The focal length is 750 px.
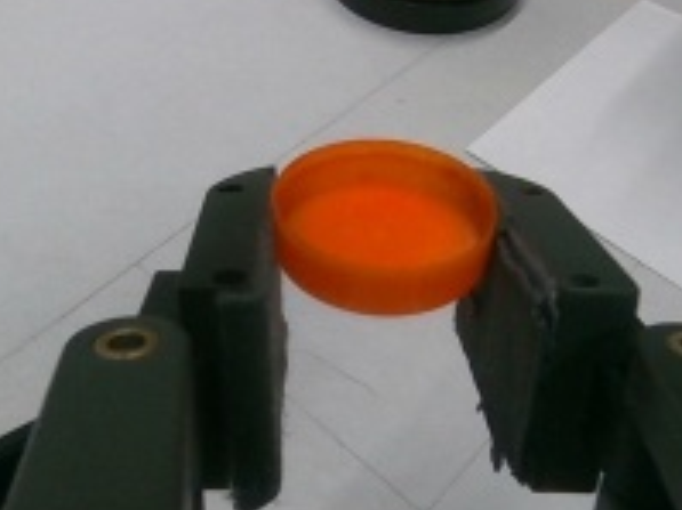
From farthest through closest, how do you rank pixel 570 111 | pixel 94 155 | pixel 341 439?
1. pixel 570 111
2. pixel 94 155
3. pixel 341 439

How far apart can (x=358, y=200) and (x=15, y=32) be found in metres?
0.176

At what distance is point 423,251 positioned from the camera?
0.333 ft

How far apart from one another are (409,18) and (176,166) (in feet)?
0.302

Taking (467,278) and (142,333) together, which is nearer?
(142,333)

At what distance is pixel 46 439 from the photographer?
2.50 inches

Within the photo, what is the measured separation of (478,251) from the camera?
99 mm

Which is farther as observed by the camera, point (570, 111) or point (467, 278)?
point (570, 111)

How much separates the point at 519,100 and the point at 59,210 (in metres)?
0.138

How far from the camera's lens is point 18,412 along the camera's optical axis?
158mm

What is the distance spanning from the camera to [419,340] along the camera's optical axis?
17.7 centimetres

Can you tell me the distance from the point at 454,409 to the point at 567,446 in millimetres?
78

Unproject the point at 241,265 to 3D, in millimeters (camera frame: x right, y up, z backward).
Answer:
(-11, -1, -86)

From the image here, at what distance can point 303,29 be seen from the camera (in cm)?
24.7

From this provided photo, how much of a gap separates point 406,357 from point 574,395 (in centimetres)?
8.8

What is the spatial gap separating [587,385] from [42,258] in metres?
0.143

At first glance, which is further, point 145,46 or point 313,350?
point 145,46

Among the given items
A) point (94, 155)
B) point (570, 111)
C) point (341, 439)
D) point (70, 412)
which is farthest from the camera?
point (570, 111)

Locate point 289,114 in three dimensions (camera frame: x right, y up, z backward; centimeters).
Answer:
(-1.5, 4.1, -22.2)

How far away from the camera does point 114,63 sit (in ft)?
0.757

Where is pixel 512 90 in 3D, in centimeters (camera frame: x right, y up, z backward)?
(5.3, 5.0, -23.4)

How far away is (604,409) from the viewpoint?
0.086m

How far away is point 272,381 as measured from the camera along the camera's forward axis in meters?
0.084
